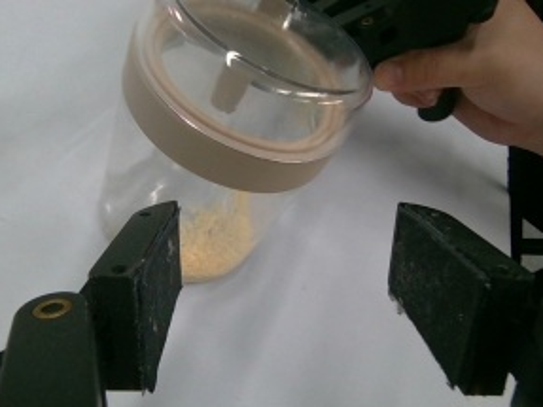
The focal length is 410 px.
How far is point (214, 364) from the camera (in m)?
0.177
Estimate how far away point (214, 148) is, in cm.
11.7
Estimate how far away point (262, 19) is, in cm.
16.0
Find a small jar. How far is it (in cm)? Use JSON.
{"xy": [286, 59], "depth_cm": 16.1}
